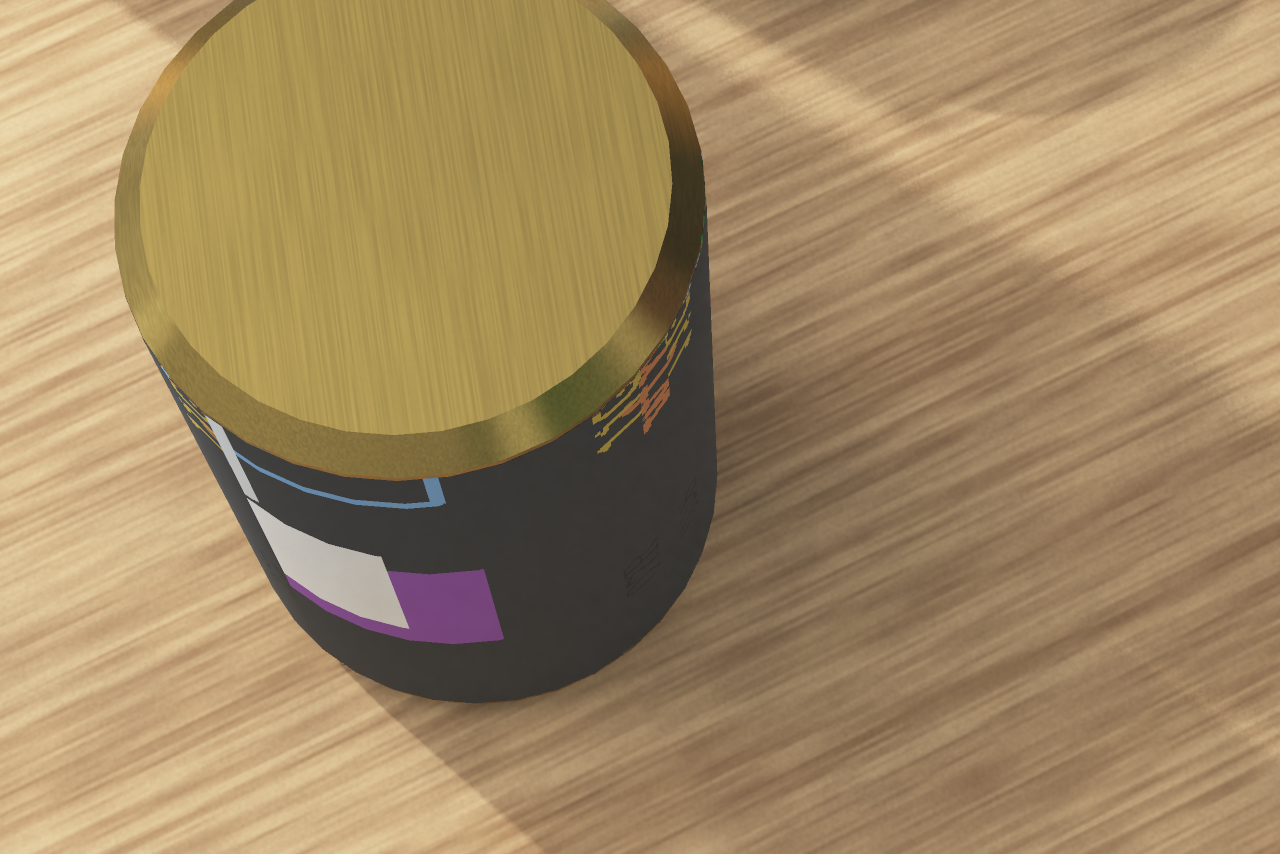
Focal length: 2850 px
Operator: how far away is the can at (436, 324) from the camera in this shot
Robot: 34.5 centimeters
Operator: Estimate the depth separation of the spot at (1064, 509) relative to the spot at (576, 558).
Robot: 6.3 centimeters
Operator: What's the z-distance of the spot at (1060, 446) from the camera?
Robot: 45.3 centimeters
